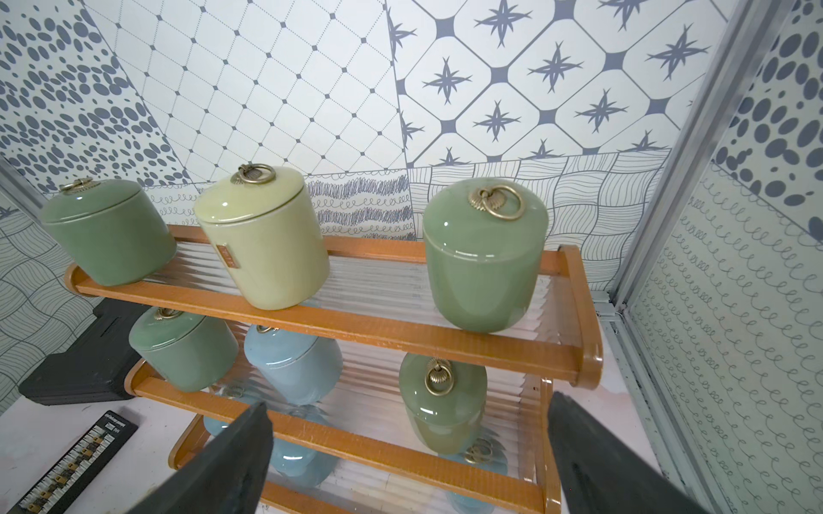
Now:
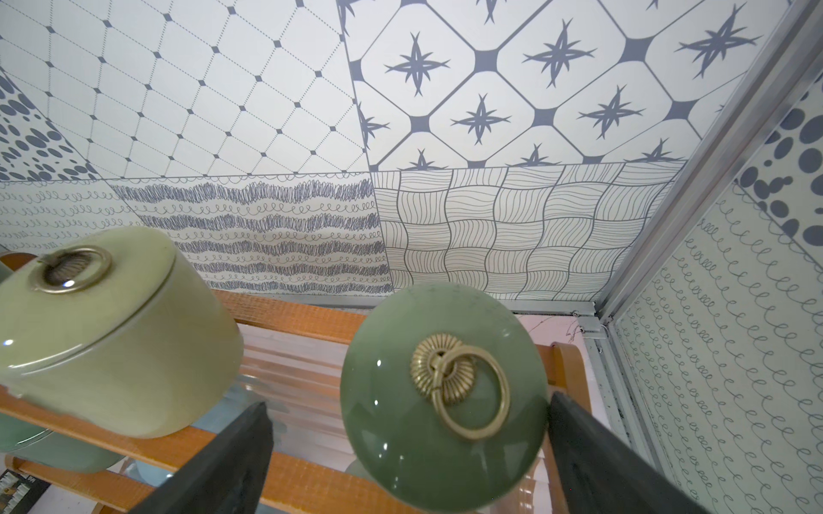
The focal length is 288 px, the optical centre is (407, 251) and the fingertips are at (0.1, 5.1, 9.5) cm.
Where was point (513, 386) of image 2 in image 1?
[528, 200]
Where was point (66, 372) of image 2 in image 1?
[240, 233]
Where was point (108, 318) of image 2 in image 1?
[275, 200]
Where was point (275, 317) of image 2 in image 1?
[350, 246]
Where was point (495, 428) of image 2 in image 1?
[518, 215]
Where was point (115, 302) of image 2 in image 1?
[275, 194]
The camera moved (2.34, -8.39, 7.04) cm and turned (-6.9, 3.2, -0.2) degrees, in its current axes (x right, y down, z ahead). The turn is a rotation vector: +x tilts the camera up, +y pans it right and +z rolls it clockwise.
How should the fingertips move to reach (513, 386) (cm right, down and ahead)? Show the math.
In image 1: (528, 200)
Lens distortion: small
With the camera's turn undone = (528, 200) rotated by (6.9, -3.2, 0.2) degrees = (513, 165)
Shift in y = 165 − 386 = -221 px
Pixels from centre = 165 − 251 = -86 px
Depth = (focal length × move down − pixels from centre × move ahead) ÷ shift = (288 × (-8.39) − (-86) × 7.04) ÷ (-221) = (-2416.32 − (-605.44)) ÷ (-221) = -1810.88 ÷ (-221) = 8.2 cm
Right of the camera ≈ 3.0 cm
Down from the camera ≈ 3.6 cm
Offset = (right, down, depth) − fingertips = (3.0, 3.6, 8.2) − (0.1, 5.1, 9.5) = (2.9, -1.5, -1.3) cm
Between the fingers? no
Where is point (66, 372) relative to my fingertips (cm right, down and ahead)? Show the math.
In image 1: (240, 233)
Lens distortion: small
With the camera's turn undone = (240, 233) rotated by (6.9, -3.2, 0.2) degrees = (215, 196)
Shift in y = 196 − 372 = -176 px
Pixels from centre = 196 − 251 = -55 px
Depth = (focal length × move down − pixels from centre × move ahead) ÷ shift = (288 × (-8.39) − (-55) × 7.04) ÷ (-176) = (-2416.32 − (-387.2)) ÷ (-176) = -2029.12 ÷ (-176) = 11.5 cm
Right of the camera ≈ -13.6 cm
Down from the camera ≈ 4.5 cm
Offset = (right, down, depth) − fingertips = (-13.6, 4.5, 11.5) − (0.1, 5.1, 9.5) = (-13.7, -0.6, 2.0) cm
Between the fingers? no
